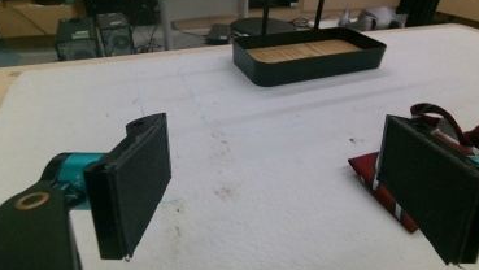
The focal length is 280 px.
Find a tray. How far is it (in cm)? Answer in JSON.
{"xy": [310, 61], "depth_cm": 33.7}
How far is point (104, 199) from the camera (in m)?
0.065
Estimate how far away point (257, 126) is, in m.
0.268
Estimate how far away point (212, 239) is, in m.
0.169
